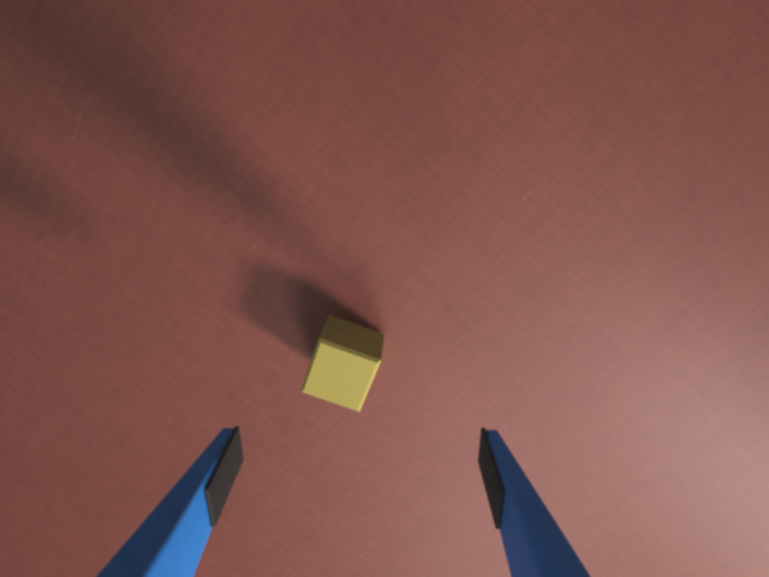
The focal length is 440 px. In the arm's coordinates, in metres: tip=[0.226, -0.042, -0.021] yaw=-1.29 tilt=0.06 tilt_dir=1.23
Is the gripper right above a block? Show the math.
Block: pixel (344, 363)
Spot straight below the gripper: (368, 388)
Error right in the image ~ -0.012 m
Error up in the image ~ 0.014 m
Image right, in the arm's axes = (cos(yaw), sin(yaw)) = (cos(-1.29), sin(-1.29)) = (0.277, -0.961)
Image up, in the arm's axes = (-sin(yaw), cos(yaw)) = (0.961, 0.277)
Move = error right * image right + error up * image up = -0.012 * (0.277, -0.961) + 0.014 * (0.961, 0.277) = (0.010, 0.015) m
New position = tip + move = (0.226, -0.042) + (0.010, 0.015) = (0.236, -0.027) m
Length of the move = sqrt(0.010**2 + 0.015**2) = 0.018 m
Lined up (within 0.02 m)? 0.018 < 0.02, so yes
